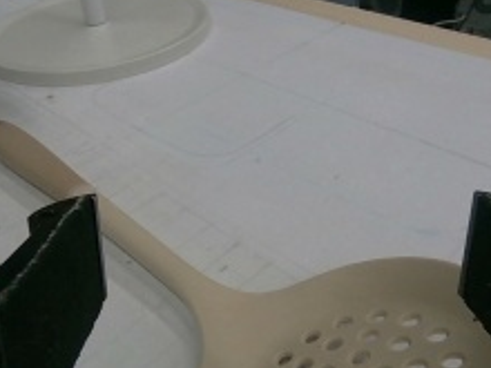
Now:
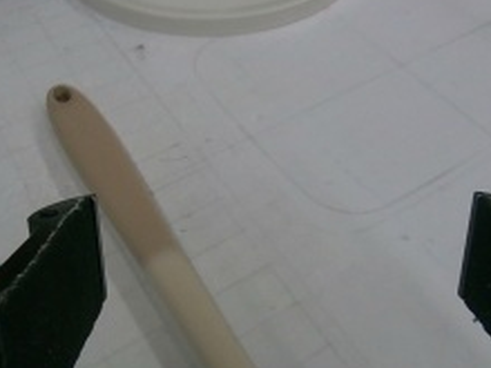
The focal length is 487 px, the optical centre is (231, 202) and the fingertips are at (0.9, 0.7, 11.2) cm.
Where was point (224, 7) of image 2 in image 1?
[110, 60]
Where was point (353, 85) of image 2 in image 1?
[212, 90]
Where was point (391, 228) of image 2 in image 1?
[247, 158]
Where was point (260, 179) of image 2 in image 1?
[150, 150]
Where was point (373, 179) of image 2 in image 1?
[232, 135]
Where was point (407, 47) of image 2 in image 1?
[248, 65]
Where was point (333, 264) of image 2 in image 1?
[209, 183]
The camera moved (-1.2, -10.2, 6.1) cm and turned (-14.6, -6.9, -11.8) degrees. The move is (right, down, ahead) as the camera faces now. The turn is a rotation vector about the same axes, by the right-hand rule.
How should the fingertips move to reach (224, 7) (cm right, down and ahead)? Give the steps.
Match in image 1: (110, 60)
Lens distortion: small
With the camera's turn undone = (110, 60) rotated by (14.6, 6.9, 11.8) degrees = (208, -103)
Disparity in y = -103 − 7 = -110 px
Pixels from centre = -103 − 202 = -305 px
Depth = (focal length × move down − pixels from centre × move ahead) / disparity = (487 × (-10.2) − (-305) × 6.1) / (-110) = (-4967.4 − (-1860.5)) / (-110) = -3106.9 / (-110) = 28.2 cm
Right of the camera = (x − centre x) × depth / focal length = (224 − 231) × 28.2 / 487 = -0.4 cm
Down from the camera = (y − centre y) × depth / focal length = (7 − 202) × 28.2 / 487 = -11.3 cm
From the fingertips = (right, down, depth) − fingertips = (-0.4, -11.3, 28.2) − (0.9, 0.7, 11.2) = (-1.3, -12.0, 17.0) cm
Would the fingertips close on that exact spot? no
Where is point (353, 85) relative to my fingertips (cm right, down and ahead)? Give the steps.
Match in image 1: (212, 90)
Lens distortion: small
With the camera's turn undone = (212, 90) rotated by (14.6, 6.9, 11.8) degrees = (311, -48)
Disparity in y = -48 − 85 = -133 px
Pixels from centre = -48 − 202 = -250 px
Depth = (focal length × move down − pixels from centre × move ahead) / disparity = (487 × (-10.2) − (-250) × 6.1) / (-133) = (-4967.4 − (-1525)) / (-133) = -3442.4 / (-133) = 25.9 cm
Right of the camera = (x − centre x) × depth / focal length = (353 − 231) × 25.9 / 487 = 6.5 cm
Down from the camera = (y − centre y) × depth / focal length = (85 − 202) × 25.9 / 487 = -6.2 cm
From the fingertips = (right, down, depth) − fingertips = (6.5, -6.2, 25.9) − (0.9, 0.7, 11.2) = (5.6, -6.9, 14.7) cm
Would the fingertips close on that exact spot? no
